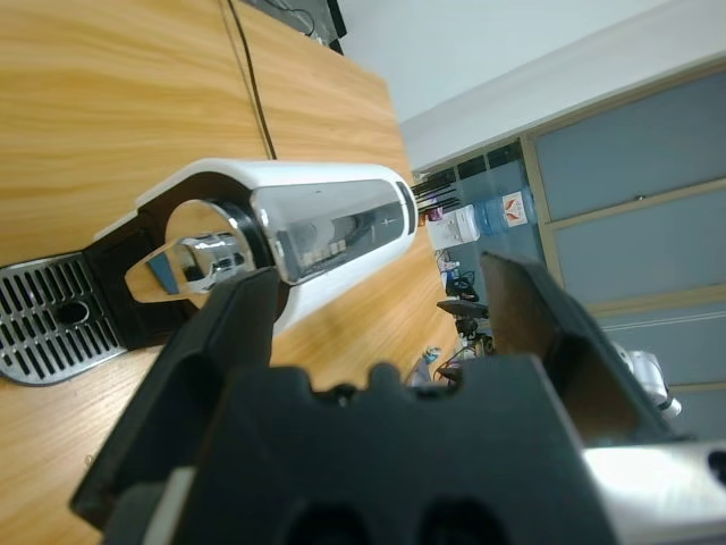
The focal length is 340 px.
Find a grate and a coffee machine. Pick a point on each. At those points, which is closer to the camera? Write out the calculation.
Grate: at (57, 326), depth ~ 22.8 cm
Coffee machine: at (326, 224), depth ~ 19.4 cm
Compare the depths: 19.4 < 22.8
Closer to the camera: coffee machine
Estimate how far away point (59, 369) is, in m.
0.23
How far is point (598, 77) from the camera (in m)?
1.88
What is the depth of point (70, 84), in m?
0.28
